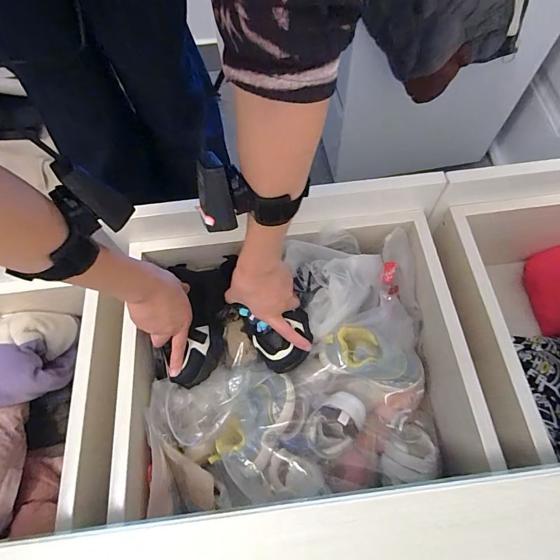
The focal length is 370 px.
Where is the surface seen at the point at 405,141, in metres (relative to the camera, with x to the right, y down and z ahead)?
(0.265, -0.293, 0.761)

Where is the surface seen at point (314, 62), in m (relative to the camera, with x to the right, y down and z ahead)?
(0.021, -0.134, 0.224)

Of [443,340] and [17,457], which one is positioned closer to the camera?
[443,340]

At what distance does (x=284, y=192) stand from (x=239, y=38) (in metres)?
0.128

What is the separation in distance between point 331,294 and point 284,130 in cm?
26.9

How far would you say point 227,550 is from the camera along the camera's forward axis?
0.580 m

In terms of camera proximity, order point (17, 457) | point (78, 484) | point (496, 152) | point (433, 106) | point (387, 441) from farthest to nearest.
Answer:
point (496, 152) > point (433, 106) > point (17, 457) > point (387, 441) > point (78, 484)

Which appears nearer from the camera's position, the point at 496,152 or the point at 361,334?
the point at 361,334

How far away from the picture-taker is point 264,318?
1.572 ft

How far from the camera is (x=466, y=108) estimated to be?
0.721 metres

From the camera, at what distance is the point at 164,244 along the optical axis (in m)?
0.560

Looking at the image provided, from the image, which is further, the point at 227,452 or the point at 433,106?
the point at 433,106

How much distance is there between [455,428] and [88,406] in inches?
18.75

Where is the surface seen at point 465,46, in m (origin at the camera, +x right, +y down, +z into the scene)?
(0.288, -0.363, 0.556)

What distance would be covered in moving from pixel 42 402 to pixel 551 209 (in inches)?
41.39

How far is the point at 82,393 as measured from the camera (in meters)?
0.472

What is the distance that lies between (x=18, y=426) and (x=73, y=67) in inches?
20.49

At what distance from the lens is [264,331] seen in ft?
1.628

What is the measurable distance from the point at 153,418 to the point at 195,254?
24.2 cm

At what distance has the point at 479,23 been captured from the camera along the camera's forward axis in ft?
1.734

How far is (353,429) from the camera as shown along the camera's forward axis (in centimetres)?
45.1

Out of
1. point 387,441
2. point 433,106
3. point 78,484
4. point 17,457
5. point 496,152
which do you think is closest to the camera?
point 78,484

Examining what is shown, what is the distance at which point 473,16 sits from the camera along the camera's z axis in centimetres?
51.9
